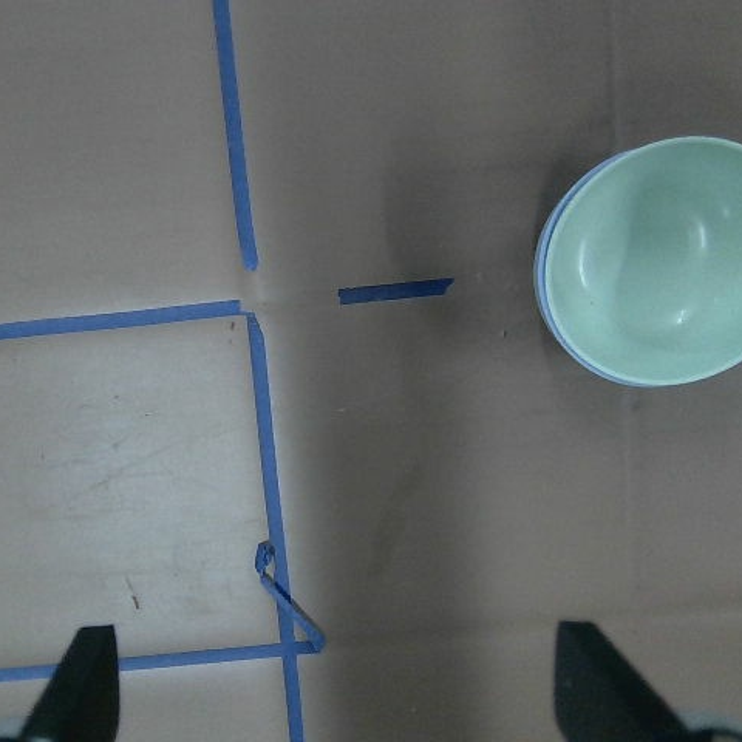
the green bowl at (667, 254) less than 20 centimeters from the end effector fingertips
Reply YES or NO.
NO

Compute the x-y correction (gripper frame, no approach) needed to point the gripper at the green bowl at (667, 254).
21.7 centimeters right; 9.8 centimeters up

